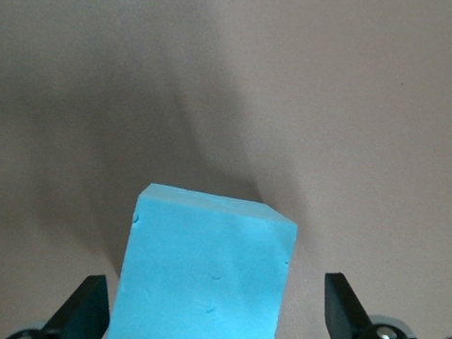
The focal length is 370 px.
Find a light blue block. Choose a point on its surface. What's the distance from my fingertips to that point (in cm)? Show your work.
Where the fingertips would meet: pixel (216, 278), depth ≈ 16.4 cm
Light blue block: pixel (206, 266), depth ≈ 13.4 cm
Forward = object depth − fingertip depth = 13.4 − 16.4 = -3.0 cm
Right of the fingertips ≈ -0.2 cm
Down from the fingertips ≈ -1.5 cm
Total distance = √(forward² + right² + down²) = √((-3.0)² + (-0.2)² + (-1.5)²) = 3.4 cm
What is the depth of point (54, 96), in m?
0.179
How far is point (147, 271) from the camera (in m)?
0.131
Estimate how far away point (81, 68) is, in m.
0.181
